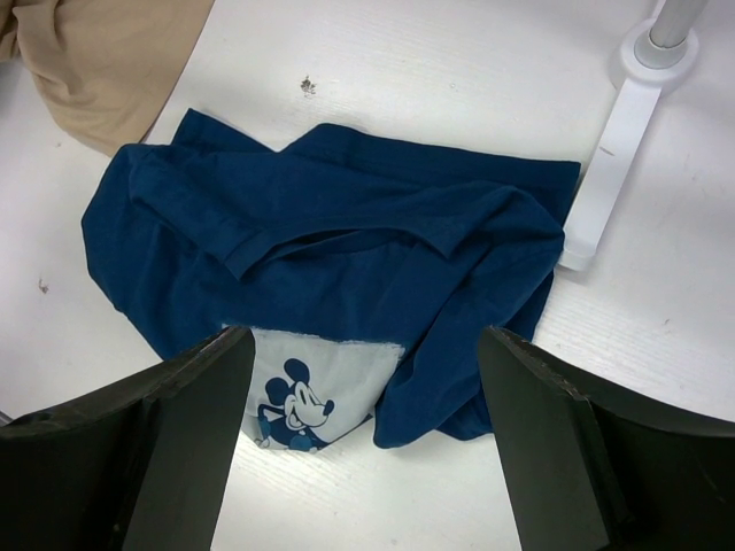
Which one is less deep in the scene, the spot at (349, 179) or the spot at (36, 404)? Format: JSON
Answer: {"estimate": "spot at (349, 179)"}
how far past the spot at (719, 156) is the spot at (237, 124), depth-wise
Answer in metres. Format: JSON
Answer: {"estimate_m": 0.102}
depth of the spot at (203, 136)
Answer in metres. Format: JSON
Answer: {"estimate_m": 0.456}
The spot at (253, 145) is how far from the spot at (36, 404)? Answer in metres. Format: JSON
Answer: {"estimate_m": 0.359}
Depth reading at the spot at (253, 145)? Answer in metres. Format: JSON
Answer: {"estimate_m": 0.447}
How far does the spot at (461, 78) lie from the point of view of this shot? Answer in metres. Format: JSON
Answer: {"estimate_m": 0.413}
